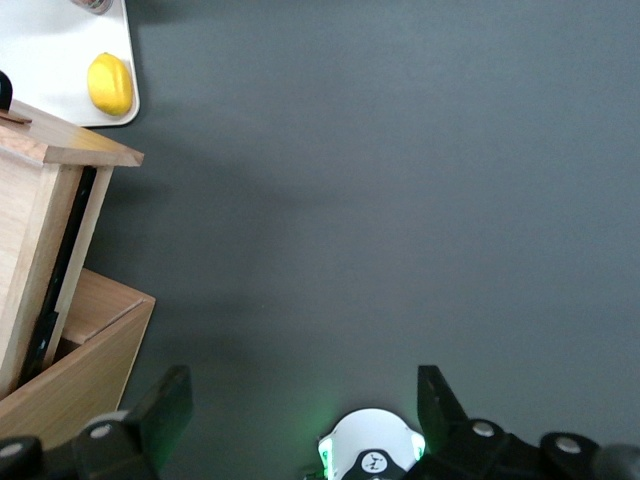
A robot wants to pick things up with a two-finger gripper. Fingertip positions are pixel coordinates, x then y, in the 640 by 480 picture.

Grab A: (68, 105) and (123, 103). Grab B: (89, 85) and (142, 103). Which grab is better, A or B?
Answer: B

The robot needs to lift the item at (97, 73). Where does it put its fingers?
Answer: [[108, 117], [113, 52]]

